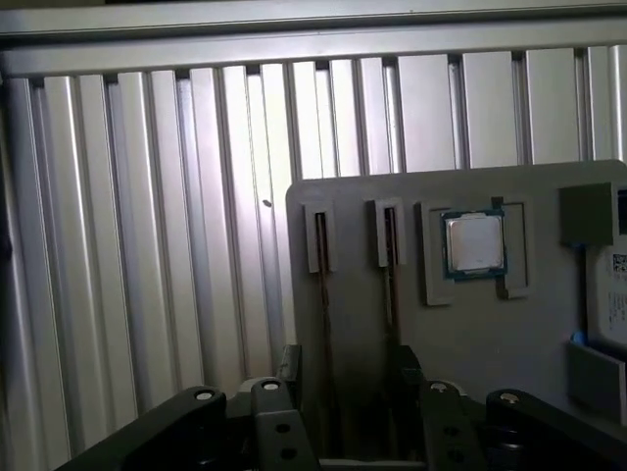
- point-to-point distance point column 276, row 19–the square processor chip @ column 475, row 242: 168 mm.
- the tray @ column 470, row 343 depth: 226 mm.
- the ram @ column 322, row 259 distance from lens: 209 mm.
